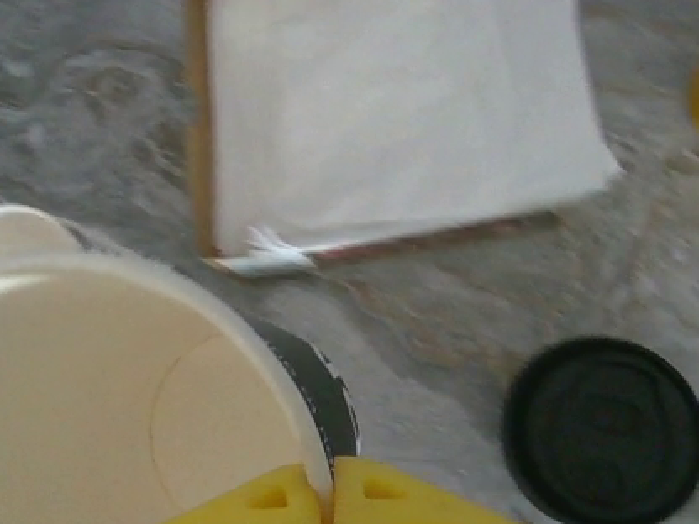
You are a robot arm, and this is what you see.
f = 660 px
Q1. quick check: pixel (84, 104) or pixel (370, 471) closer to cam? Format: JSON
A1. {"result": "pixel (370, 471)"}

Q2. Give me the depth of pixel (444, 106). [inches] Format: JSON
A2. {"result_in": 15.1}

Q3. At what distance from the camera does pixel (451, 167) appear, in inches? Format: JSON
A3. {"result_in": 14.3}

